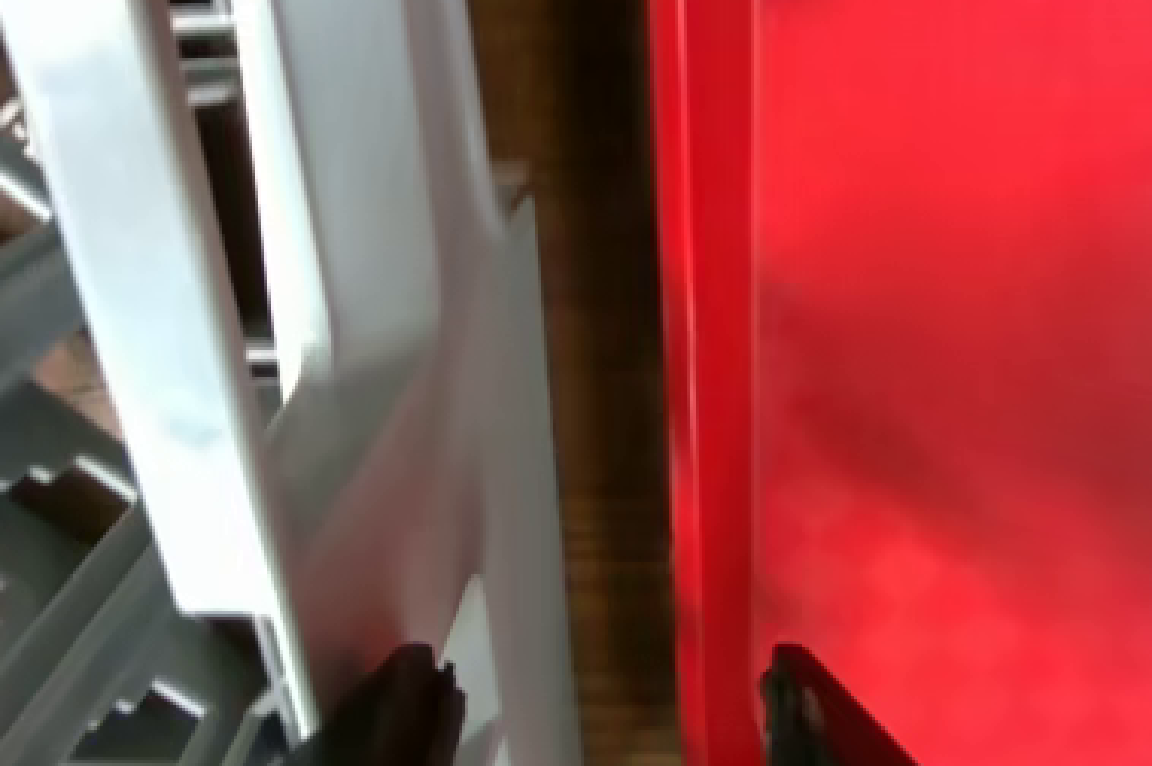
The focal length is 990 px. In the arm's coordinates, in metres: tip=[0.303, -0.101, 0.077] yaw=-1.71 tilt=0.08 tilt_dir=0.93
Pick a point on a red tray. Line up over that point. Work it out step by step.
Red tray: at (1117, 56)
Where the gripper would land: (640, 336)
Gap right in the image ≈ 0.072 m
Gap up in the image ≈ 0.050 m
Image right, in the arm's axes = (cos(yaw), sin(yaw)) = (cos(-1.71), sin(-1.71)) = (-0.139, -0.990)
Image up, in the arm's axes = (-sin(yaw), cos(yaw)) = (0.990, -0.139)
Move = gap right × image right + gap up × image up = 0.072 × (-0.139, -0.990) + 0.050 × (0.990, -0.139) = (0.039, -0.078) m
New position = tip + move = (0.303, -0.101) + (0.039, -0.078) = (0.342, -0.179) m
Distance to move = √(0.039² + (-0.078)²) = 0.087 m
Lined up before moving (within 0.02 m)? 0.087 ≥ 0.02, so no
